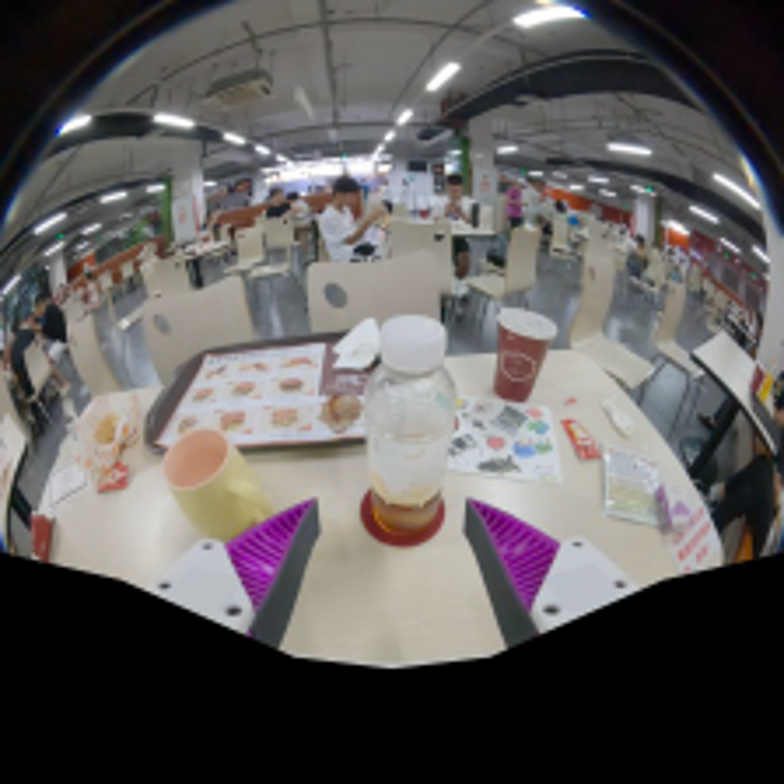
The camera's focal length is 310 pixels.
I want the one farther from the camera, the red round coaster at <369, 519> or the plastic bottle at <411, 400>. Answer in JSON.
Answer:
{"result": "red round coaster"}
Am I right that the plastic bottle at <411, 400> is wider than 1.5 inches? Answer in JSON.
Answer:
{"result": true}
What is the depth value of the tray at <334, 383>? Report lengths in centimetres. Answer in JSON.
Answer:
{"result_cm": 48.0}
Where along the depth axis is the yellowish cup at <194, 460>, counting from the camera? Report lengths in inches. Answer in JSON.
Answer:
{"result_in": 10.9}
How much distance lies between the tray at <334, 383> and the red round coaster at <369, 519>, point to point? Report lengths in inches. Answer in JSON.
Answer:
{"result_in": 9.6}
